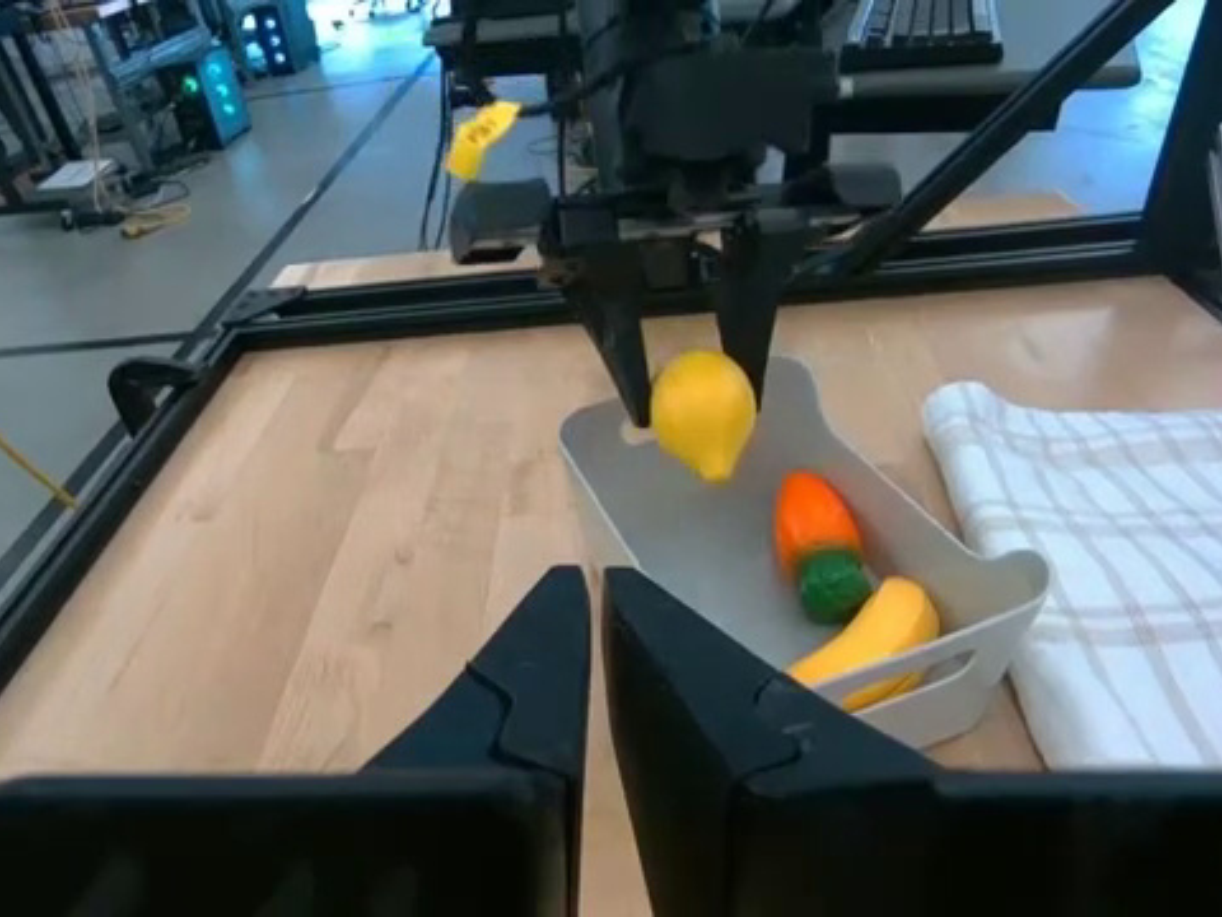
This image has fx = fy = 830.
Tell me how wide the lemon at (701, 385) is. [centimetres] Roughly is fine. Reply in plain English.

The lemon at (701, 385) is roughly 4 cm across.

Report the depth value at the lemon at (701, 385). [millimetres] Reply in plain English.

The range from the camera to the lemon at (701, 385) is 321 mm.

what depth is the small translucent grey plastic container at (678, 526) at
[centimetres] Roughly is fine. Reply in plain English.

From where the picture was taken, the small translucent grey plastic container at (678, 526) is about 45 cm away.

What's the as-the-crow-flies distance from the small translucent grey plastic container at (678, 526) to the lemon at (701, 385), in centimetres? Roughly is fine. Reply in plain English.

The small translucent grey plastic container at (678, 526) and the lemon at (701, 385) are 15 cm apart.

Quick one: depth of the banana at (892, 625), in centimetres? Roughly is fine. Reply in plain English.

The distance between the lens and the banana at (892, 625) is 34 cm.

